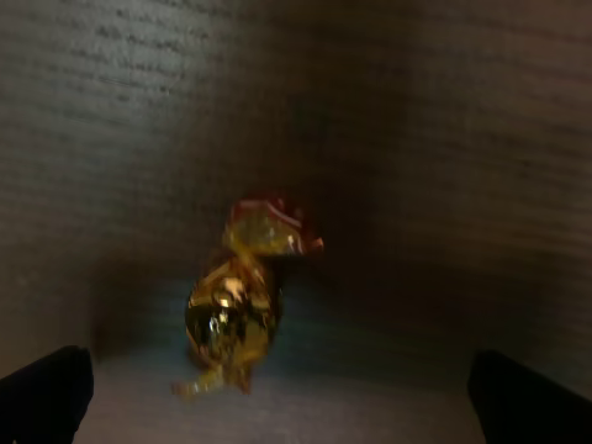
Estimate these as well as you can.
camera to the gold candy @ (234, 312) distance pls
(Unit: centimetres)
8.2cm
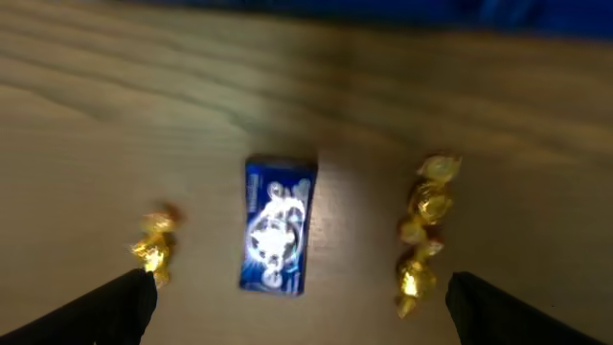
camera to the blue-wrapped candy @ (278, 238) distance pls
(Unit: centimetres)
17.4cm
